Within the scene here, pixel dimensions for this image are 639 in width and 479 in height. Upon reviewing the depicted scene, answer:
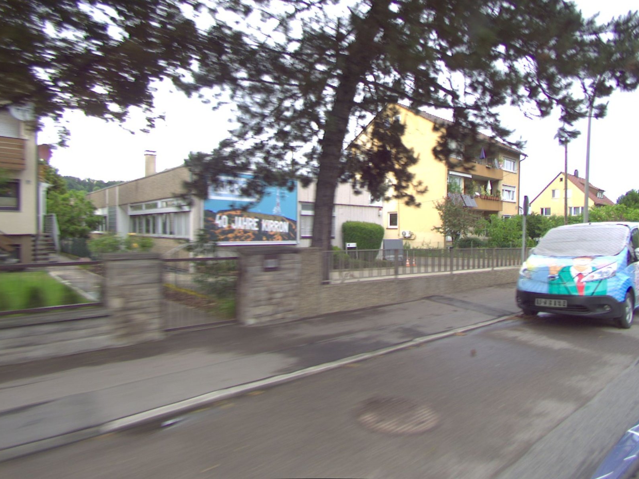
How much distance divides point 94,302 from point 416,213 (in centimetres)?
2872

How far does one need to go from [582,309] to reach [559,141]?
12.4ft

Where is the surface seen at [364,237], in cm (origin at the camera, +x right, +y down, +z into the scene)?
(249, -11, 2170)

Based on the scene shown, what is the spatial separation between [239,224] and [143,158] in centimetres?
1658

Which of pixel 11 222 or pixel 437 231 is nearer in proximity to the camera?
pixel 11 222

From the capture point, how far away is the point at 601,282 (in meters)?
6.41

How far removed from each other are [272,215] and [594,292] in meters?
14.7

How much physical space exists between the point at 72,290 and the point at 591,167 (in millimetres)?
18094

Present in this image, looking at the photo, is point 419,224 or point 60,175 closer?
point 419,224

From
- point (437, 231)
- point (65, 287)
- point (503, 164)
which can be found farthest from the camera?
point (503, 164)

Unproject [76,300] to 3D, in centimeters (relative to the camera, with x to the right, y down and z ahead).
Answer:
(-325, 79, 533)

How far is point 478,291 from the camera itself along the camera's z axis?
9.95 meters

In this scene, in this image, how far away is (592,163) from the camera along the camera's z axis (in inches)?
625

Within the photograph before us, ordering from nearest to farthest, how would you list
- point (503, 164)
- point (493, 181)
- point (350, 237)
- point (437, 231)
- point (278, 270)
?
point (278, 270) < point (350, 237) < point (437, 231) < point (503, 164) < point (493, 181)

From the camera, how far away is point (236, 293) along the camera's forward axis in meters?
6.28

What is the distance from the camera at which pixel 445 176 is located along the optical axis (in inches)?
1161

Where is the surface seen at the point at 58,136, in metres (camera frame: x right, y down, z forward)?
(-6.43, -2.44, 9.76)

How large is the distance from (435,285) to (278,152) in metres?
5.41

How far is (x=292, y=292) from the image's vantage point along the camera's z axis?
6634 millimetres

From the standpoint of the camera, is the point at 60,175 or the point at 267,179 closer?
the point at 267,179

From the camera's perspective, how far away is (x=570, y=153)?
2162 cm

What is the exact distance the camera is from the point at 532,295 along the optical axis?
7.03 m

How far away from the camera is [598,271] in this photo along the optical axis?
671cm
